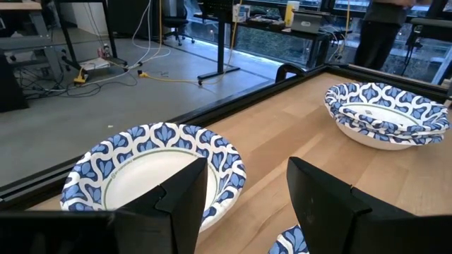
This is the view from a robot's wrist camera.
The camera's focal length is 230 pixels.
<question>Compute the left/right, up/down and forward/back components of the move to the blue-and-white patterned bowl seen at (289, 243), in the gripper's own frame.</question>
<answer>Shift 4.0 centimeters right, 9.5 centimeters down and 4.5 centimeters forward.</answer>
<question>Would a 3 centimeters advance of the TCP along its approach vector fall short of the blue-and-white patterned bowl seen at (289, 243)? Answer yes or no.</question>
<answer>Yes.</answer>
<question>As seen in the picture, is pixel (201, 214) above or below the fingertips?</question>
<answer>In the picture, pixel (201, 214) is below the fingertips.</answer>
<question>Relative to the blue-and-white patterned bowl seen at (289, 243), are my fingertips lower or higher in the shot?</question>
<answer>The fingertips are higher in the shot.</answer>
